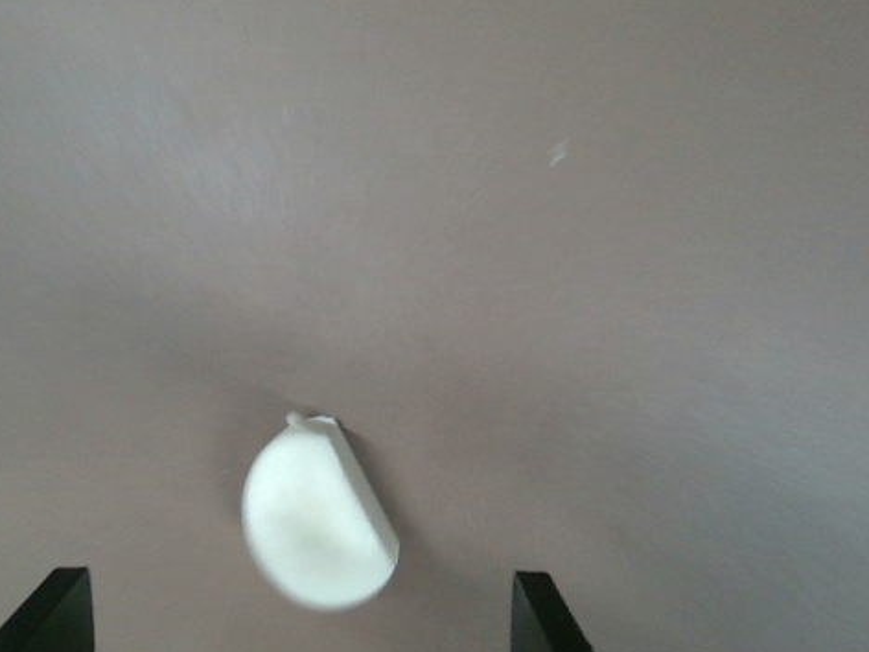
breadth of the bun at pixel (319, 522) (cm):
5
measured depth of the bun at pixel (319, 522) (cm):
25
